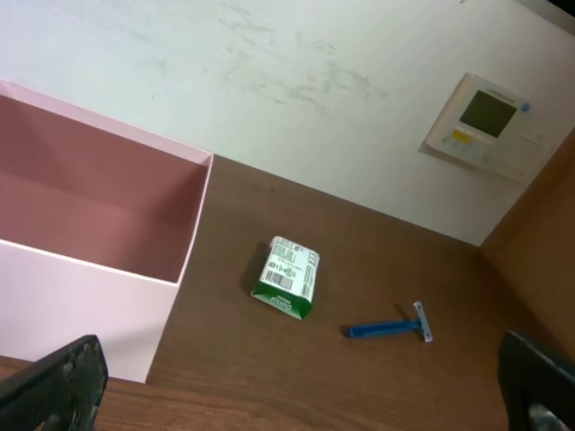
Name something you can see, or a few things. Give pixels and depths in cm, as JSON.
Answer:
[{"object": "wall panel", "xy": [488, 120], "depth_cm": 61.5}]

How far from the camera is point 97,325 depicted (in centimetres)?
23.0

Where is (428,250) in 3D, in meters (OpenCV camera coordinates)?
(0.234, 0.059, 0.643)

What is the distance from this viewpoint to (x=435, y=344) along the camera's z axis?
43.1 cm

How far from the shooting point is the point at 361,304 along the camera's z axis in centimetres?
43.6

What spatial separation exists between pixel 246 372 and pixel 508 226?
0.613 metres

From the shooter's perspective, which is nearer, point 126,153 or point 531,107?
point 126,153

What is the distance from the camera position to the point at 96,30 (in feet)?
1.673

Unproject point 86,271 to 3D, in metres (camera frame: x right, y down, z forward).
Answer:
(-0.107, 0.030, 0.208)

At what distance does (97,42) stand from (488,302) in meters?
0.662

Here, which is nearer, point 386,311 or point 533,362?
point 533,362

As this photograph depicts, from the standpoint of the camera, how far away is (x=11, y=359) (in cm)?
23.6

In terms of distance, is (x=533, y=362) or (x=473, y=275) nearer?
(x=533, y=362)

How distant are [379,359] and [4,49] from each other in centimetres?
60.1

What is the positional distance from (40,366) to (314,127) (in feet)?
1.837

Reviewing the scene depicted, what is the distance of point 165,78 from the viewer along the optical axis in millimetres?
548

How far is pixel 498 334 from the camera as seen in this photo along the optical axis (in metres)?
0.507

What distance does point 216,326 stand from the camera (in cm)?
32.5
